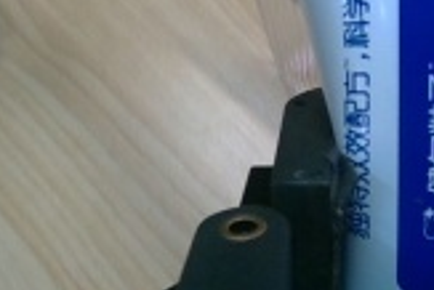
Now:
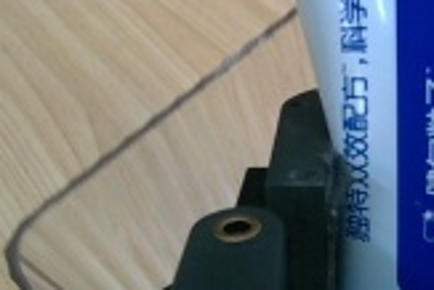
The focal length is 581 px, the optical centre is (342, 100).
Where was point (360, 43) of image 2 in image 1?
moved
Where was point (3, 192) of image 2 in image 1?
out of view
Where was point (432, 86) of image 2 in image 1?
moved
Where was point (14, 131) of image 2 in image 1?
out of view
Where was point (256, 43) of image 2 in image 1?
out of view
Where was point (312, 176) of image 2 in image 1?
on the gripper
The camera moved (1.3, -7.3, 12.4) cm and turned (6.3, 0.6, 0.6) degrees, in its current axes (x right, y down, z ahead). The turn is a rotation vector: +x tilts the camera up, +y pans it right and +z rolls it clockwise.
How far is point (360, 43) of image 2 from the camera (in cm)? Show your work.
In image 1: it moved, so can't triangulate
Estimated depth ≈ 7.5 cm
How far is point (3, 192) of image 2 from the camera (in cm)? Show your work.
In image 1: out of view, so can't triangulate
Estimated depth ≈ 23.3 cm
